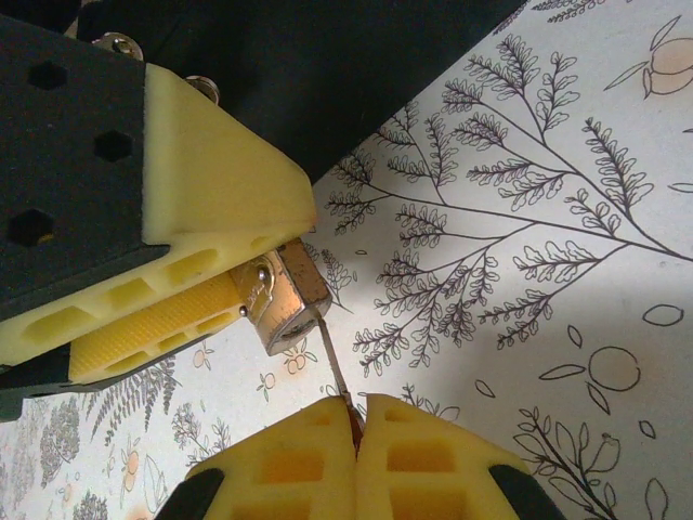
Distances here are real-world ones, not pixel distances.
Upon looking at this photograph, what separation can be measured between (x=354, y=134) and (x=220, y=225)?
0.094 metres

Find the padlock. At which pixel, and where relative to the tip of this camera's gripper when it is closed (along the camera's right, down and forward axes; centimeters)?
(290,310), offset (-1.3, -2.5, -0.5)

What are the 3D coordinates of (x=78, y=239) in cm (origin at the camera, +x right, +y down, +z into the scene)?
(-3.9, -0.3, 6.1)

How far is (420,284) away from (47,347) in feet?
0.288

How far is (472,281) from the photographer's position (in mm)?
110

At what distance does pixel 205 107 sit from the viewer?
7.8 centimetres

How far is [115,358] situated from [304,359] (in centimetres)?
6.2

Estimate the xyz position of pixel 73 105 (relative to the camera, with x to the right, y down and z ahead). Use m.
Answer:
(-0.045, -0.025, 0.068)

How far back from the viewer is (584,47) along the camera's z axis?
0.351 ft

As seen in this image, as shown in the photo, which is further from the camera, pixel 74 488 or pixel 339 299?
pixel 74 488

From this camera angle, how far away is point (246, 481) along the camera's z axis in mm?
62

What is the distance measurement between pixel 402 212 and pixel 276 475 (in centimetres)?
8.4

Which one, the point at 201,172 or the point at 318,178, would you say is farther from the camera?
the point at 318,178

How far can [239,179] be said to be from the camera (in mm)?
78

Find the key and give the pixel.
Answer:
(336, 375)

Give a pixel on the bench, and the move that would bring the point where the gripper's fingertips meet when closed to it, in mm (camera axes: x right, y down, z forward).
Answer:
(541, 217), offset (46, -46, 9)

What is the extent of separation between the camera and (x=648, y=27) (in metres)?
0.098

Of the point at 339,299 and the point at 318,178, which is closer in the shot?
the point at 339,299

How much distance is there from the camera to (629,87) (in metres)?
0.097

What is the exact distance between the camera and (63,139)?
6.6 centimetres
